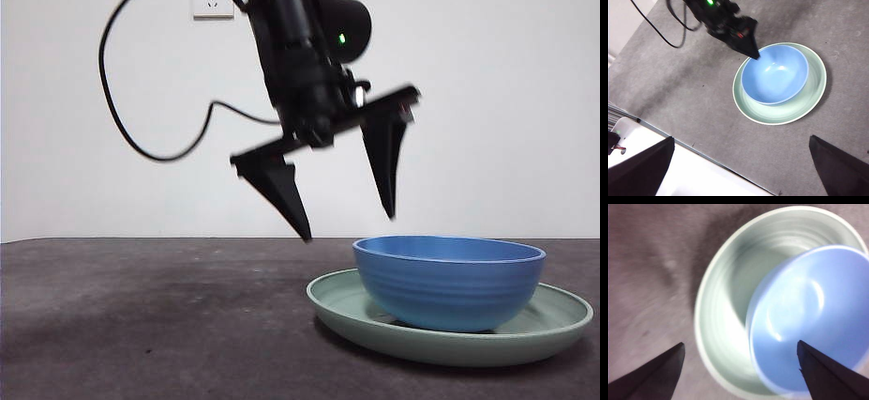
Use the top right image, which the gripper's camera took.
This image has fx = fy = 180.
State the lateral offset of the bowl @ x=775, y=74 with respect to the gripper tips. I need it in m. Count right as positive. -> 0.078
Robot self-check: advance 0.2 m in gripper direction; still short of the bowl @ x=775, y=74? Write 1 for yes and 0 for no. -> 1
